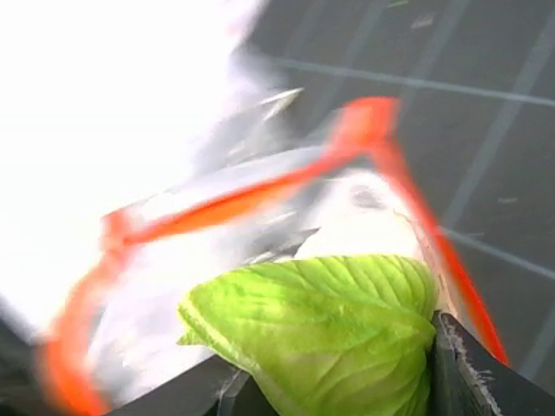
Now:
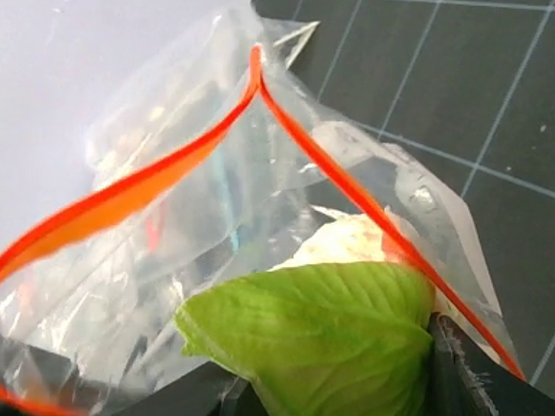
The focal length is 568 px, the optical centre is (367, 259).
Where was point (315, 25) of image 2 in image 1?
[298, 92]
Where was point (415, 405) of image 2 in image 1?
moved
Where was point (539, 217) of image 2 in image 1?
[506, 280]
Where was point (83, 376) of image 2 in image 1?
moved
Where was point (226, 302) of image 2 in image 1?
moved
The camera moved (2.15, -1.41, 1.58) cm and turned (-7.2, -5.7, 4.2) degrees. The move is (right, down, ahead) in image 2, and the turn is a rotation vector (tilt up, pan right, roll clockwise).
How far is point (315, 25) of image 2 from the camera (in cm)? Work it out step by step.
Same point in image 1: (298, 92)
Lens distortion: small
With the camera's turn undone = (298, 92) rotated by (7.2, 5.7, -4.2) degrees = (338, 17)
Shift in x = 338 - 315 = 23 px
Pixels from centre = 338 - 367 = -29 px
Depth = (focal length * move right - pixels from centre * move ahead) / shift = (568 * 2.15 - (-29) * 1.58) / 23 = (1221.2 - (-45.82)) / 23 = 1267.02 / 23 = 55.1 cm
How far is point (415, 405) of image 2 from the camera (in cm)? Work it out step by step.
Same point in image 1: it moved, so can't triangulate
Depth by eye: about 11.7 cm
